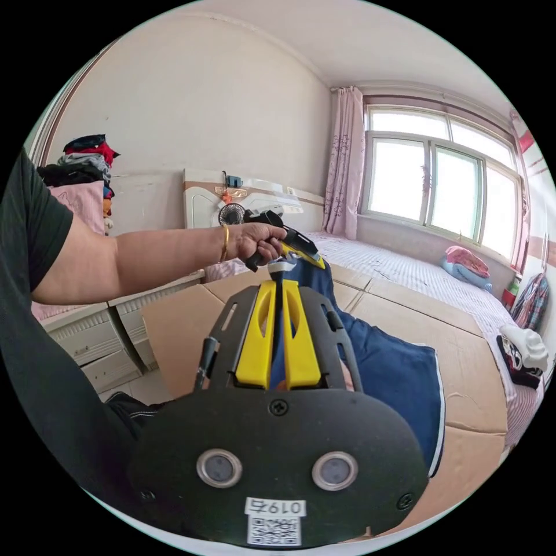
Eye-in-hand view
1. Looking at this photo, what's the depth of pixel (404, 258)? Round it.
265 cm
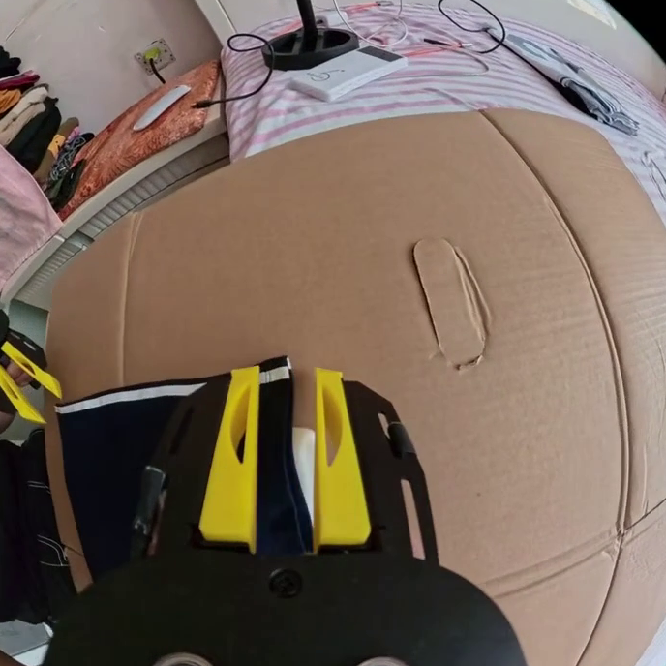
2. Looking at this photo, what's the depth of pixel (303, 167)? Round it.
38 cm
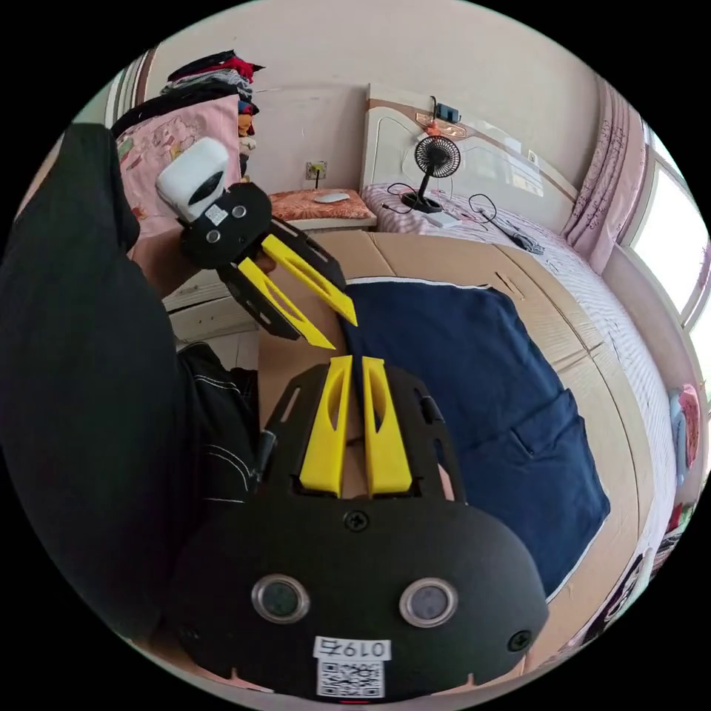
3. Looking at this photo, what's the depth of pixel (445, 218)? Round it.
113 cm
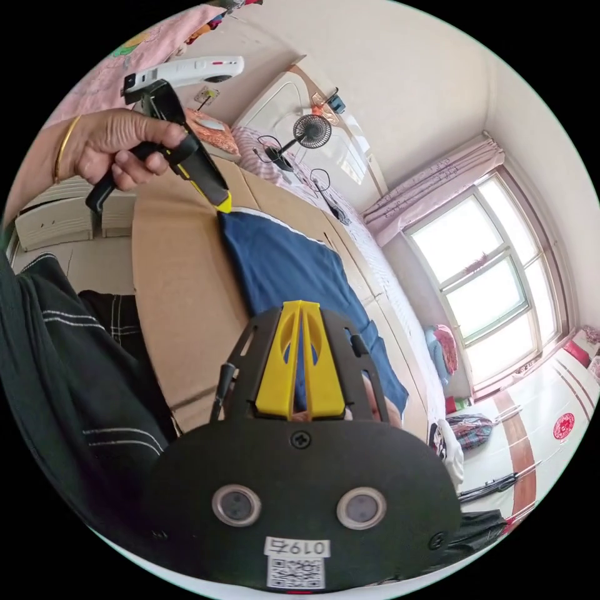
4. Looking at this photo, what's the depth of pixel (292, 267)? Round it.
54 cm
